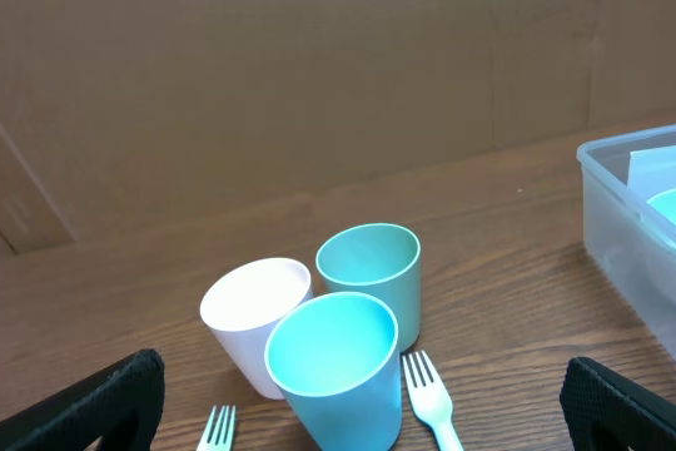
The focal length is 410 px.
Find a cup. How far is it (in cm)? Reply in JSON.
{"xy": [256, 295], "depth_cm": 30.2}
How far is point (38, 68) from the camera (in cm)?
49.7
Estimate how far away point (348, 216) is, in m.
0.52
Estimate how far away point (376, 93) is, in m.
0.56
